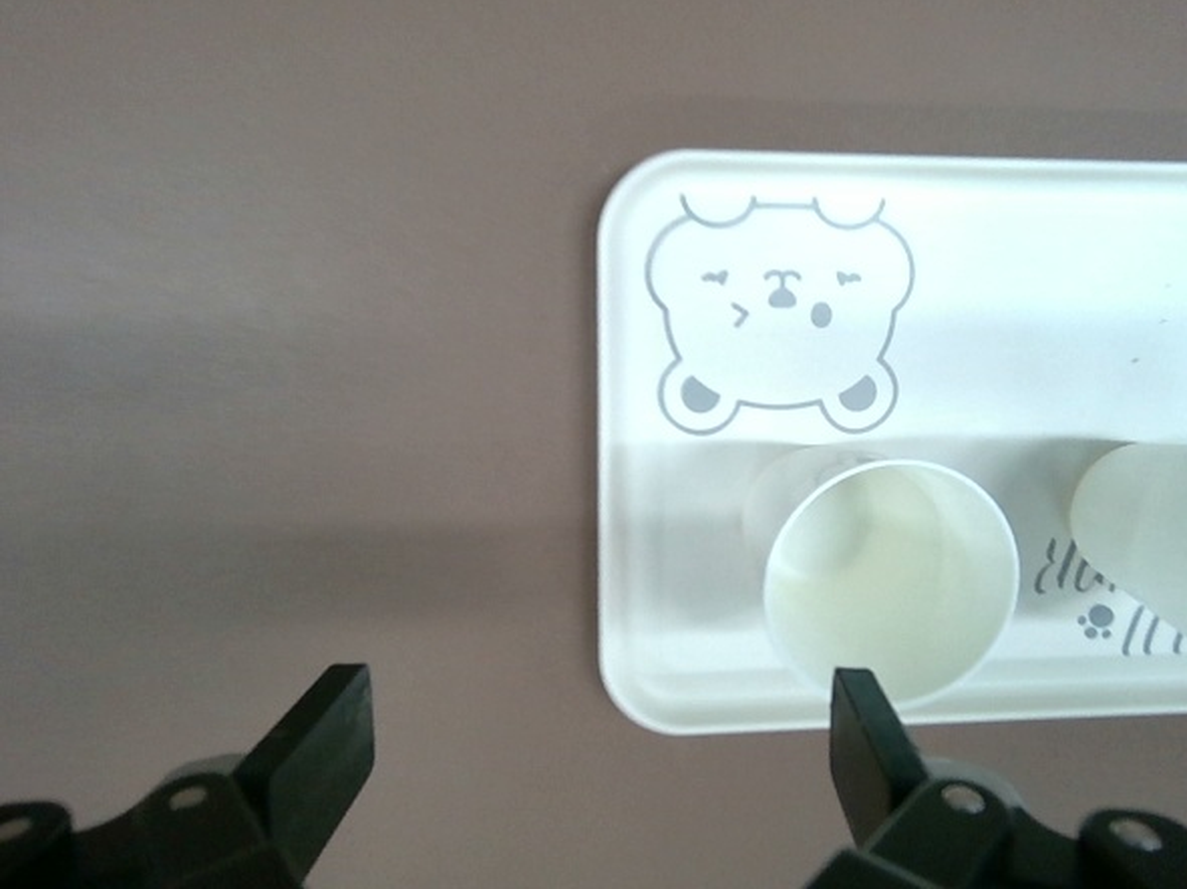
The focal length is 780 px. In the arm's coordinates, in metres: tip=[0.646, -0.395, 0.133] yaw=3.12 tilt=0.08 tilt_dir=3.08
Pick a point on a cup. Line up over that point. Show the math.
Cup: pixel (1181, 525)
Spot straight below the gripper: (594, 546)
Offset right in the image ~ 0.188 m
Offset up in the image ~ 0.015 m
Image right, in the arm's axes = (cos(yaw), sin(yaw)) = (cos(3.12), sin(3.12)) = (-1.000, 0.022)
Image up, in the arm's axes = (-sin(yaw), cos(yaw)) = (-0.022, -1.000)
Move = offset right * image right + offset up * image up = 0.188 * (-1.000, 0.022) + 0.015 * (-0.022, -1.000) = (-0.188, -0.011) m
Target = tip + move = (0.646, -0.395) + (-0.188, -0.011) = (0.458, -0.406) m
Length of the move = sqrt((-0.188)**2 + (-0.011)**2) = 0.188 m
Lined up already (within 0.02 m)? 0.188 >= 0.02, so no
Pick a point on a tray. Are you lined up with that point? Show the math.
Tray: pixel (1002, 320)
Spot straight below the gripper: (594, 546)
Offset right in the image ~ 0.161 m
Offset up in the image ~ 0.083 m
Image right, in the arm's axes = (cos(yaw), sin(yaw)) = (cos(3.12), sin(3.12)) = (-1.000, 0.022)
Image up, in the arm's axes = (-sin(yaw), cos(yaw)) = (-0.022, -1.000)
Move = offset right * image right + offset up * image up = 0.161 * (-1.000, 0.022) + 0.083 * (-0.022, -1.000) = (-0.163, -0.079) m
Target = tip + move = (0.646, -0.395) + (-0.163, -0.079) = (0.483, -0.474) m
Length of the move = sqrt((-0.163)**2 + (-0.079)**2) = 0.181 m
Lined up (within 0.02 m)? 0.181 >= 0.02, so no
